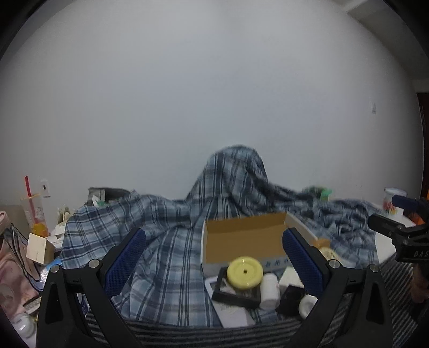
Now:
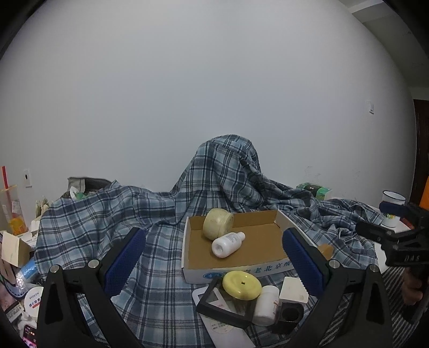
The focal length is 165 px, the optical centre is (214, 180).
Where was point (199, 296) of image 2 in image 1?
[211, 284]
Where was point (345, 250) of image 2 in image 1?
[345, 245]
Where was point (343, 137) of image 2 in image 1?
[346, 139]
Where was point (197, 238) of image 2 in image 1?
[213, 239]
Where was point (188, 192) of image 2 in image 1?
[201, 199]
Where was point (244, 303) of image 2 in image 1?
[248, 289]
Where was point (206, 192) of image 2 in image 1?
[217, 198]
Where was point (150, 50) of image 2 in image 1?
[159, 69]
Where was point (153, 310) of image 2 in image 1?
[170, 297]
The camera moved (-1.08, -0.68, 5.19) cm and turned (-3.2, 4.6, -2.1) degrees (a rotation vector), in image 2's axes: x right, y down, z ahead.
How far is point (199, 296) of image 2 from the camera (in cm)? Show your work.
Match in image 1: (211, 284)
Lens distortion: too large to triangulate
Depth by eye ~ 19.4 cm
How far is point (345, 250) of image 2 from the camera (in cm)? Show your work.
Match in image 1: (345, 245)
Lens distortion: too large to triangulate
Depth by eye ~ 24.3 cm
